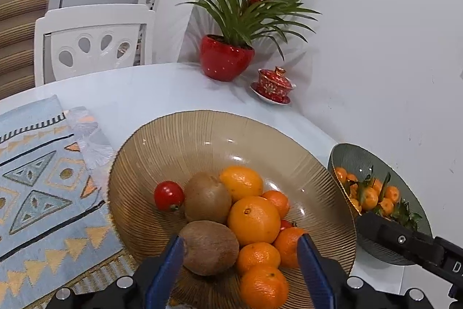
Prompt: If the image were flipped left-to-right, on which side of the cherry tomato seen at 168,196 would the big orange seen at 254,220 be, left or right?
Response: left

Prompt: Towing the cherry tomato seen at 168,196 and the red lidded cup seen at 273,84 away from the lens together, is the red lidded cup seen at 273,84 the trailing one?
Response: no

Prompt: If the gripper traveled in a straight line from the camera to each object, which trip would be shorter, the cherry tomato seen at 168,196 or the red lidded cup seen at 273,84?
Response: the cherry tomato

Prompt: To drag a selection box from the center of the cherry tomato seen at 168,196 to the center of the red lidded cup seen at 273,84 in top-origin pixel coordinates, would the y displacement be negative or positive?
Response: negative

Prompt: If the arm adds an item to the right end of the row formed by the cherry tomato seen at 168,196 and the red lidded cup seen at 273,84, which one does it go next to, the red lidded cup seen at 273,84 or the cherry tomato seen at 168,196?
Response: the red lidded cup

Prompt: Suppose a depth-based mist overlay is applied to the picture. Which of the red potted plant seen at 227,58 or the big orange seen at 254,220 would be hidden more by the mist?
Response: the red potted plant

